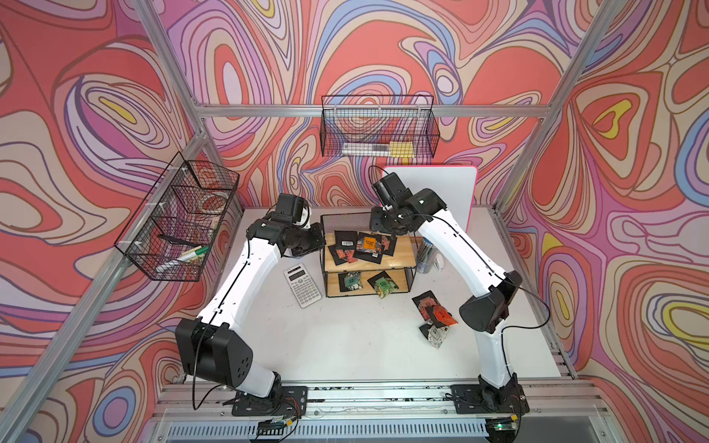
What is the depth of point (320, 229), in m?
0.722
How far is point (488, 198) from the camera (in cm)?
124.1
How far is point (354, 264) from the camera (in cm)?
83.8
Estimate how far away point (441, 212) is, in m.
0.551
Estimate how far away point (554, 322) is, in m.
0.934
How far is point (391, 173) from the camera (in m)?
0.618
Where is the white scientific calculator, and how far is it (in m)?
(301, 283), 0.971 m
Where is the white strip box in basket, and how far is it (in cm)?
(349, 150), 83.6 cm
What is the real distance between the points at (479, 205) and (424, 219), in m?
0.855
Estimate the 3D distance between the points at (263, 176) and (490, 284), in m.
0.960
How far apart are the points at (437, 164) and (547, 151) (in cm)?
37.7
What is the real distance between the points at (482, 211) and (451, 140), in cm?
38.5
